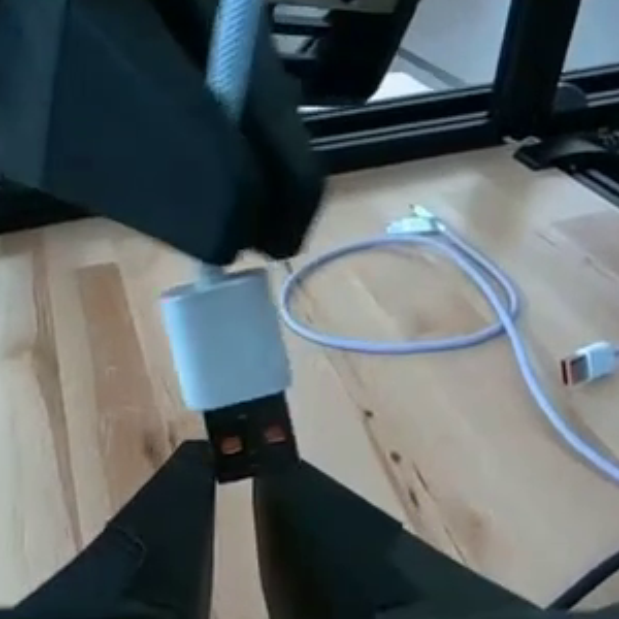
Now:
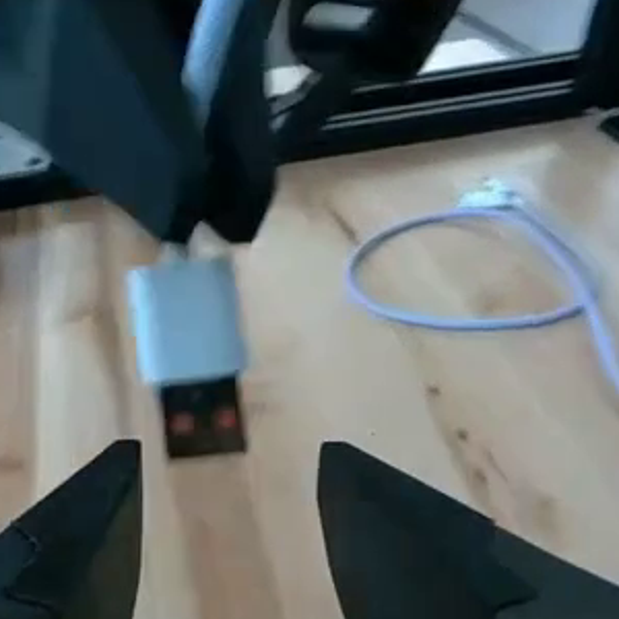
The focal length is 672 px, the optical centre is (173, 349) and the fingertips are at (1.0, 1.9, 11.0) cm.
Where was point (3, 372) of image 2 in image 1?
out of view
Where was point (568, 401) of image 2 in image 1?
[495, 419]
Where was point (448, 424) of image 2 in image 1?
[382, 446]
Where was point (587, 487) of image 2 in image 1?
[515, 505]
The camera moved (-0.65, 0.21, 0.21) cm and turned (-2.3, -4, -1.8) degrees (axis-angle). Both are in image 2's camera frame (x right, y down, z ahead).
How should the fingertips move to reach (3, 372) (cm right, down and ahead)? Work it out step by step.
Same point in image 1: out of view, so can't triangulate
Depth ≈ 33.4 cm
Right of the camera = (x − centre x) × depth / focal length = (3 − 173) × 33.4 / 672 = -8.4 cm
Down from the camera = (y − centre y) × depth / focal length = (372 − 349) × 33.4 / 672 = 1.1 cm
From the fingertips = (right, down, depth) − fingertips = (-8.4, 1.1, 33.4) − (1.0, 1.9, 11.0) = (-9.4, -0.8, 22.4) cm
If I closed now, would that point be between the fingertips? no
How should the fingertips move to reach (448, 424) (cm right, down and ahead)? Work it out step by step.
Same point in image 1: (382, 446)
Lens distortion: small
With the camera's turn undone = (382, 446) rotated by (2.3, 4, 1.8) degrees = (431, 428)
Shift in x = 431 − 448 = -17 px
Pixels from centre = 431 − 173 = 258 px
Depth = (focal length × move right − pixels from centre × move ahead) / shift = (672 × (-0.65) − 258 × 0.21) / (-17) = (-436.8 − 54.18) / (-17) = -490.98 / (-17) = 28.9 cm
Right of the camera = (x − centre x) × depth / focal length = (448 − 173) × 28.9 / 672 = 11.8 cm
Down from the camera = (y − centre y) × depth / focal length = (424 − 349) × 28.9 / 672 = 3.2 cm
From the fingertips = (right, down, depth) − fingertips = (11.8, 3.2, 28.9) − (1.0, 1.9, 11.0) = (10.8, 1.3, 17.9) cm
If I closed now, would that point be between the fingertips? no
